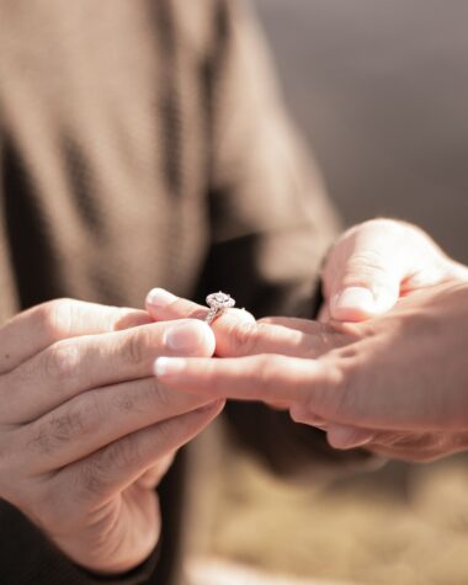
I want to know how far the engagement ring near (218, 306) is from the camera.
367 millimeters.
